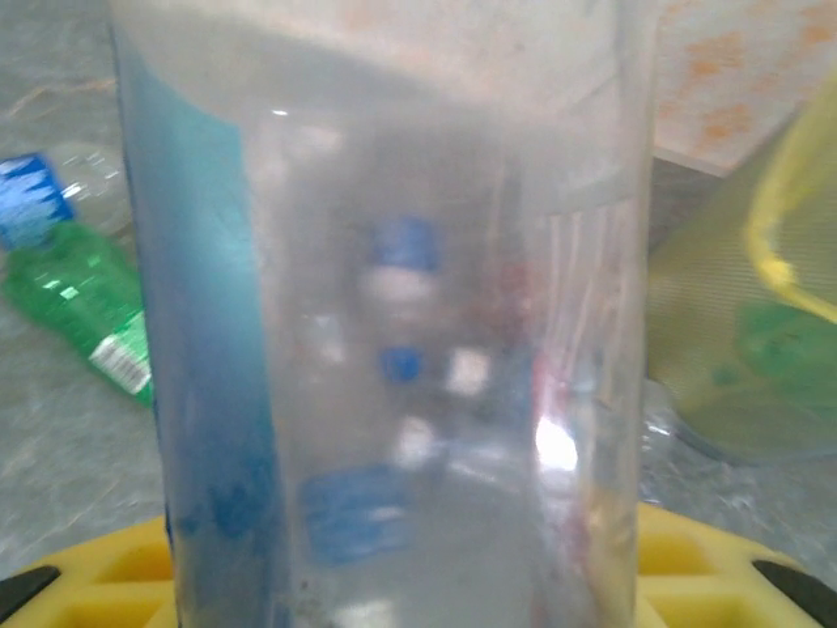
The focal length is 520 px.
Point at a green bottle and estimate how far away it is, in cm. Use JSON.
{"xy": [73, 284], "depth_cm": 27.5}
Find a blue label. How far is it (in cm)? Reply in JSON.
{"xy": [33, 206], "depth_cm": 29.5}
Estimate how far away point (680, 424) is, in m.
0.41
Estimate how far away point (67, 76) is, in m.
0.40
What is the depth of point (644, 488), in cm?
39.0
